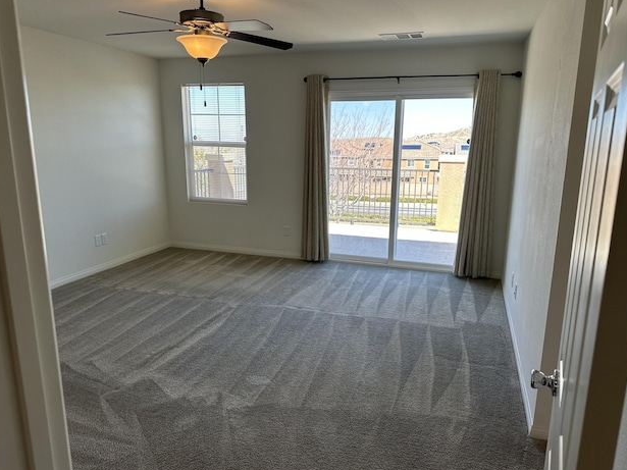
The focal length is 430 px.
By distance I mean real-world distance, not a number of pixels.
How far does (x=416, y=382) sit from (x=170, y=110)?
4.75 m

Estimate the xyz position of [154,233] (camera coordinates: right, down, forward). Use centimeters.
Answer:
(-217, -1, 593)

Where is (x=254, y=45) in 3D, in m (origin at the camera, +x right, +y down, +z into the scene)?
(-0.63, -2.01, 4.62)

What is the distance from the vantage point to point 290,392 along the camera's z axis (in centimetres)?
266

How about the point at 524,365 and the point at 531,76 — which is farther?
the point at 531,76

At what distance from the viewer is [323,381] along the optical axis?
278cm

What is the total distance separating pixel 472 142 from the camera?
15.2 ft

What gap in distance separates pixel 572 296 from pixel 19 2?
3932 mm

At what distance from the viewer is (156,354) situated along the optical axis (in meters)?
3.11

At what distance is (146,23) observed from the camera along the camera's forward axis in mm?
3835

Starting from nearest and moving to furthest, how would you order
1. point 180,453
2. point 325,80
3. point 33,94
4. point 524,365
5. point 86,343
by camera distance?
point 180,453 < point 524,365 < point 86,343 < point 33,94 < point 325,80

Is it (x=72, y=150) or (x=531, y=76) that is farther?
(x=72, y=150)

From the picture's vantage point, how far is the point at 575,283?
101 cm

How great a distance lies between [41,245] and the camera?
61 centimetres

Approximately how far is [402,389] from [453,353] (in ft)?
2.21

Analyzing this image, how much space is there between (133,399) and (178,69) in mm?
4413

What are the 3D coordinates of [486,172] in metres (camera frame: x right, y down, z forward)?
(1.86, -0.67, 4.65)

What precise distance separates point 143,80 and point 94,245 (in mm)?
2148

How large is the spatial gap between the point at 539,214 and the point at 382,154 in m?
2.72

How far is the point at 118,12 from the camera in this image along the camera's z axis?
3.46m

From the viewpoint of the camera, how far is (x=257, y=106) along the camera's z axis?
5.43 metres

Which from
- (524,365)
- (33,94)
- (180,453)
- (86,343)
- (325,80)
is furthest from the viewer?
(325,80)

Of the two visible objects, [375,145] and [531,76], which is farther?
[375,145]
